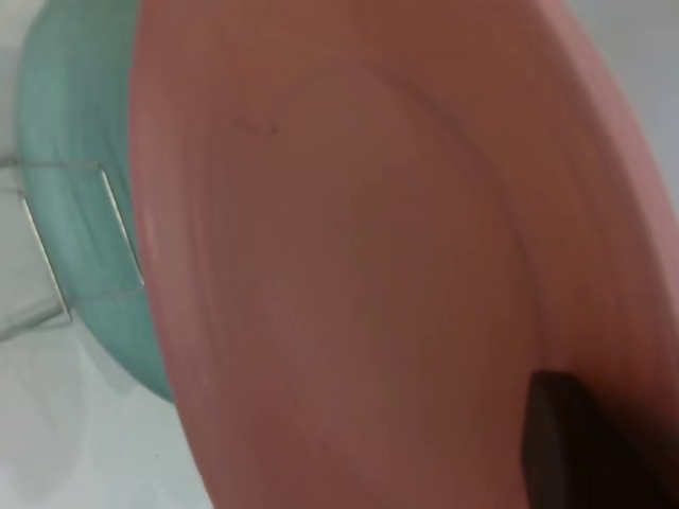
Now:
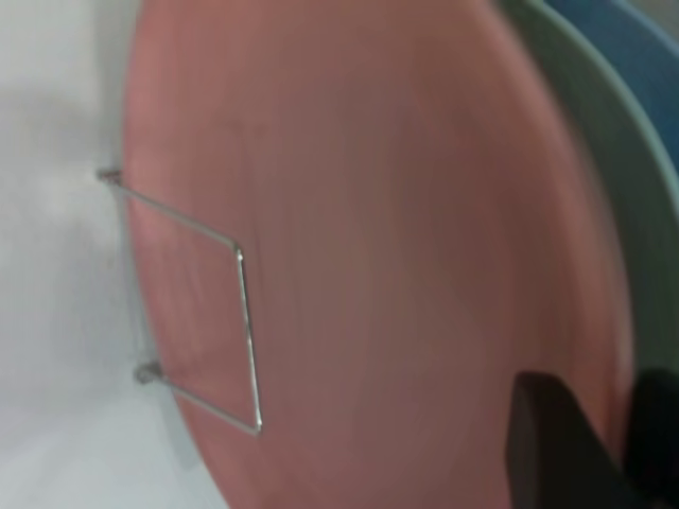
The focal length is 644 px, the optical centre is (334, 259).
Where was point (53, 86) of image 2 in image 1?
out of view
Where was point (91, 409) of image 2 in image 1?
out of view
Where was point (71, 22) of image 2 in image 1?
out of view
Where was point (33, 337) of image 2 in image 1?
out of view
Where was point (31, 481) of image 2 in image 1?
out of view
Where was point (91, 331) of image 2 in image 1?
out of view
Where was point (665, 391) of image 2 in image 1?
on the gripper
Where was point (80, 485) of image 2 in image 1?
out of view
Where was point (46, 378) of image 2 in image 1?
out of view
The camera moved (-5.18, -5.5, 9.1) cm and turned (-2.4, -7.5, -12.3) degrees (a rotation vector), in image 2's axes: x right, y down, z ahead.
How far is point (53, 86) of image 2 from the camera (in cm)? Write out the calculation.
In image 1: out of view, so can't triangulate
Depth ≈ 24.1 cm
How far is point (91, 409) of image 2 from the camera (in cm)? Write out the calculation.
In image 1: out of view, so can't triangulate
Depth ≈ 26.7 cm
